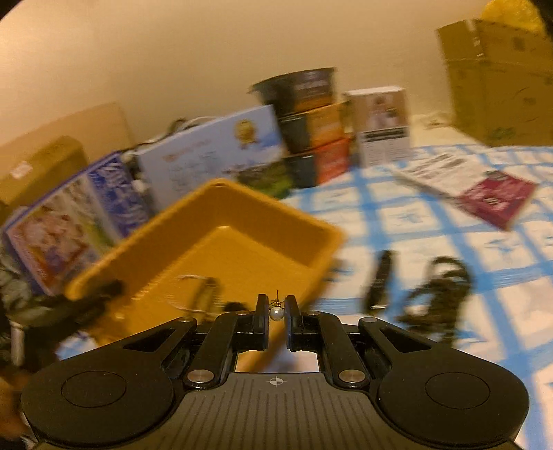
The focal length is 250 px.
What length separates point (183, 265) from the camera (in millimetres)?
347

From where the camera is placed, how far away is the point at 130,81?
1.07 meters

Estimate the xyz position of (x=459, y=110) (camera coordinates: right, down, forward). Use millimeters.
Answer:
(655, -457, 663)

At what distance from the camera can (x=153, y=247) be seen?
1.027ft

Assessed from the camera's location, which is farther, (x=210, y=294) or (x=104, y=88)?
(x=104, y=88)

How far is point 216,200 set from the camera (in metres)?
0.38

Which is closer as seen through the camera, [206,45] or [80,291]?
[80,291]

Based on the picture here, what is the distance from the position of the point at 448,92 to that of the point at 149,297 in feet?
4.48

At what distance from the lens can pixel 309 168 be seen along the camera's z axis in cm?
54.8

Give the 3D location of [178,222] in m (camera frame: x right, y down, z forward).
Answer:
(-0.134, -0.022, 0.339)

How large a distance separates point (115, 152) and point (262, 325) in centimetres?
49.2

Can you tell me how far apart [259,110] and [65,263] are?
44.5cm

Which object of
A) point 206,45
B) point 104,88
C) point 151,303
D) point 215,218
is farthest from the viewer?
point 104,88

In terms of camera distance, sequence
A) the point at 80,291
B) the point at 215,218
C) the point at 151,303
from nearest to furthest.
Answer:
1. the point at 80,291
2. the point at 151,303
3. the point at 215,218

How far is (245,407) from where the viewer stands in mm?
46

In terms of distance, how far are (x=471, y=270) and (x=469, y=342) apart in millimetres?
104

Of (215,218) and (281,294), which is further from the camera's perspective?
(215,218)

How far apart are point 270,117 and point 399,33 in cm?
92.9

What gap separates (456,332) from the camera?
7.49 inches

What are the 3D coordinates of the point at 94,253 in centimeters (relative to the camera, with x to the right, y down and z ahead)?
(-31.2, 2.5, 36.4)

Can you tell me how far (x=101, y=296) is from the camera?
0.21 metres

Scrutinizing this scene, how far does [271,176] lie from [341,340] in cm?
47.7

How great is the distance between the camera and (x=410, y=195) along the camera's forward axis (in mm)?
424
